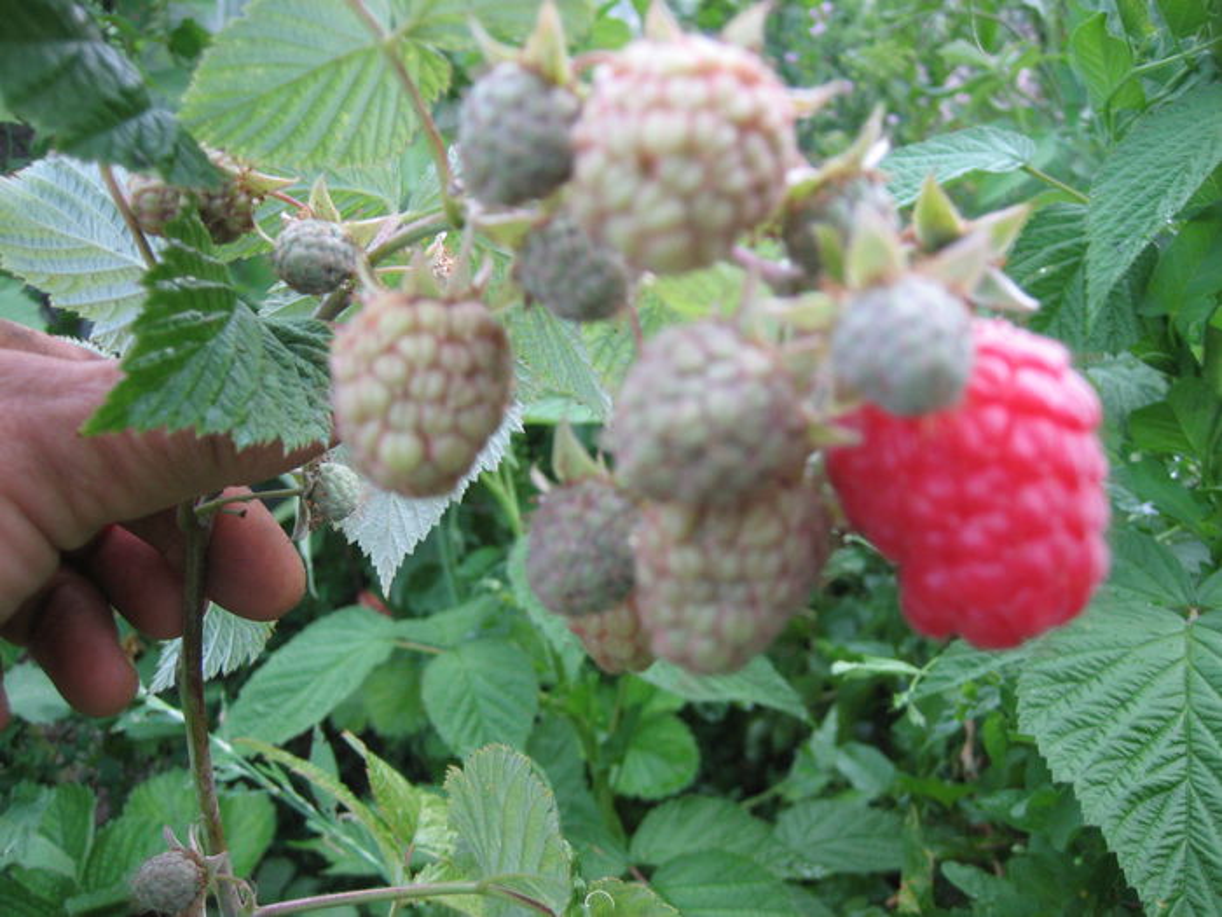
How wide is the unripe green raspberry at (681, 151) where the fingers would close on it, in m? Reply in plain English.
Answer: Just about 0.017 meters.
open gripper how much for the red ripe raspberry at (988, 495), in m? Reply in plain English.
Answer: 0.024 meters
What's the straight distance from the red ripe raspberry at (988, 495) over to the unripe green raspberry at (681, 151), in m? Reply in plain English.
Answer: 0.038 meters
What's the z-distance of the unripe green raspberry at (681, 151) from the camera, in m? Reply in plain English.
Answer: 0.129 meters or so.
